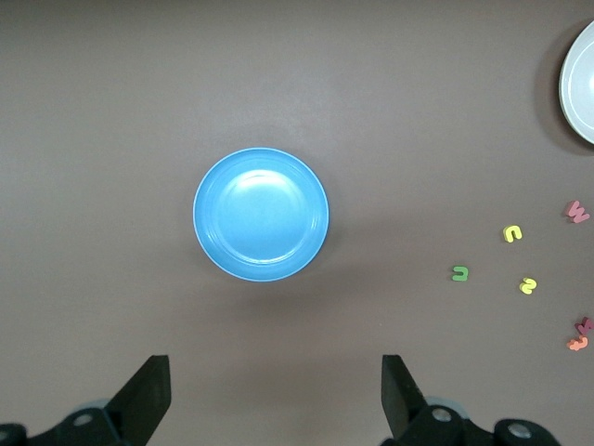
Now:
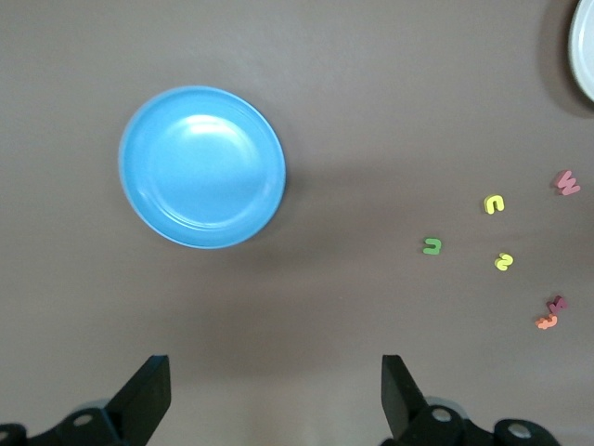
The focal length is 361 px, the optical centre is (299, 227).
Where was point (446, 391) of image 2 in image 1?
[488, 416]
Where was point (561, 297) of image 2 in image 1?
[587, 319]
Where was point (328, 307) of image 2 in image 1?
[369, 333]
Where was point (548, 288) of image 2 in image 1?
[575, 310]
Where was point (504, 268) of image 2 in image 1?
[529, 292]
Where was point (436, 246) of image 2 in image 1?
[464, 273]
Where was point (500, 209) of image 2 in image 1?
[519, 237]
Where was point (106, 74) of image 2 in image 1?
[183, 142]
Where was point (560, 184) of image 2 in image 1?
[570, 213]
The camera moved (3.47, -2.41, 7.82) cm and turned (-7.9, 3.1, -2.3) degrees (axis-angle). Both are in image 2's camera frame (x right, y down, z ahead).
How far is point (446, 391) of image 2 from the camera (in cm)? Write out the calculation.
Match in image 1: (488, 416)
Lens distortion: small
Without the rotation = (488, 416) rotated by (7.9, -3.1, 2.3) degrees = (447, 359)
Shift in y = 359 − 391 = -32 px
Pixels from centre = 359 − 227 = 132 px
Depth = (focal length × move down − pixels from centre × move ahead) ÷ shift = (361 × (-2.41) − 132 × 7.82) ÷ (-32) = (-870.01 − 1032.24) ÷ (-32) = -1902.25 ÷ (-32) = 59.4 cm
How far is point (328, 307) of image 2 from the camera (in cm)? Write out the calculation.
Match in image 1: (369, 333)
Lens distortion: small
Without the rotation = (369, 333) rotated by (7.9, -3.1, 2.3) degrees = (344, 282)
Shift in y = 282 − 307 = -25 px
Pixels from centre = 282 − 227 = 55 px
Depth = (focal length × move down − pixels from centre × move ahead) ÷ shift = (361 × (-2.41) − 55 × 7.82) ÷ (-25) = (-870.01 − 430.1) ÷ (-25) = -1300.11 ÷ (-25) = 52.0 cm
